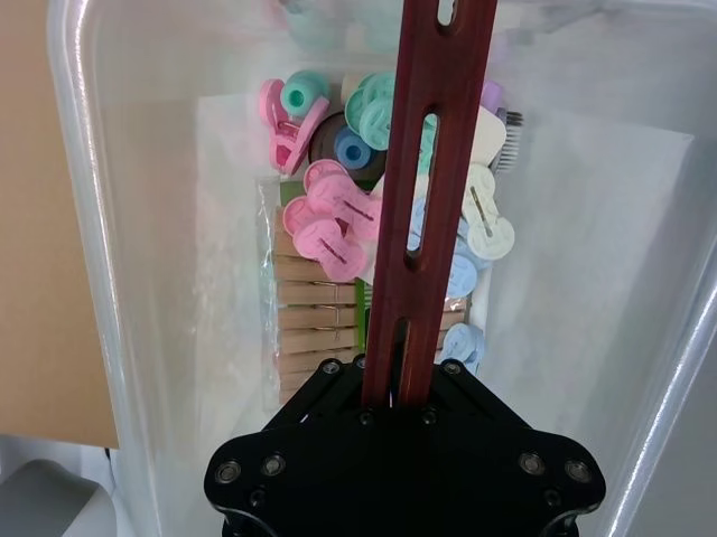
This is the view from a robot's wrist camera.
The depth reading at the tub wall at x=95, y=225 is 0.131 meters.
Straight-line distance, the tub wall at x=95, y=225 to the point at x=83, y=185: 0.012 meters.
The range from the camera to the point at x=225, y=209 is 0.262 meters.
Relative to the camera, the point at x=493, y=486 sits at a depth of 0.103 meters.
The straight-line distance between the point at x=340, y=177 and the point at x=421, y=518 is 0.168 meters.
